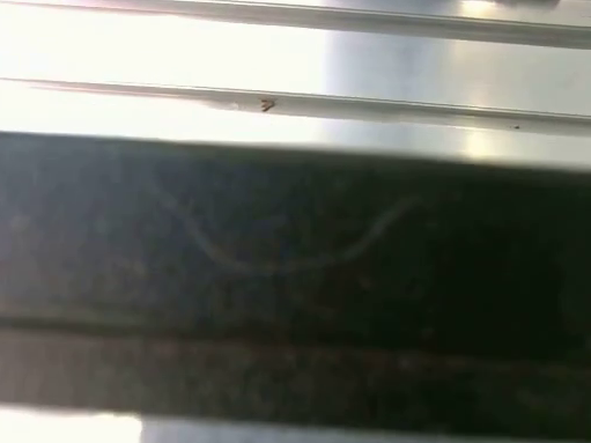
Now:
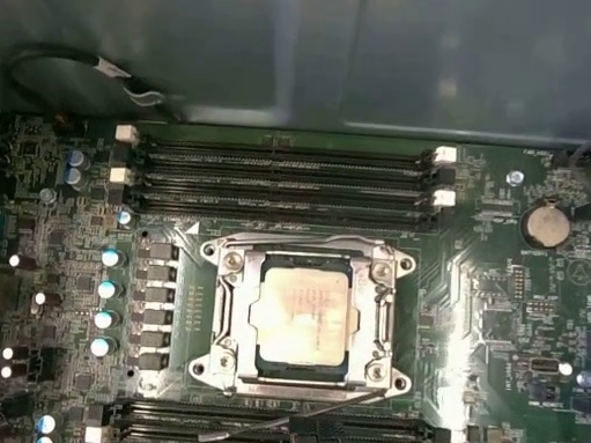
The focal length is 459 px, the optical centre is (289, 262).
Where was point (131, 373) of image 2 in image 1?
out of view
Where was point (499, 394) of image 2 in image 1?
out of view
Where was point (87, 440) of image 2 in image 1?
out of view
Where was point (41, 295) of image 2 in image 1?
out of view
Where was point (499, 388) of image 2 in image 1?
out of view
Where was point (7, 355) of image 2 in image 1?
out of view
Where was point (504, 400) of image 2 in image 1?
out of view
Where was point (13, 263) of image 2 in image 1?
out of view
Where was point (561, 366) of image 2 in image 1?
out of view
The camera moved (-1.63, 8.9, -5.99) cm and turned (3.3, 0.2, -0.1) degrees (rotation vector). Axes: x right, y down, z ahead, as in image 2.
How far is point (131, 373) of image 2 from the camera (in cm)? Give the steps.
Match in image 1: out of view, so can't triangulate
Depth ≈ 21.6 cm
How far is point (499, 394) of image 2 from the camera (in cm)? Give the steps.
Match in image 1: out of view, so can't triangulate
Depth ≈ 21.5 cm
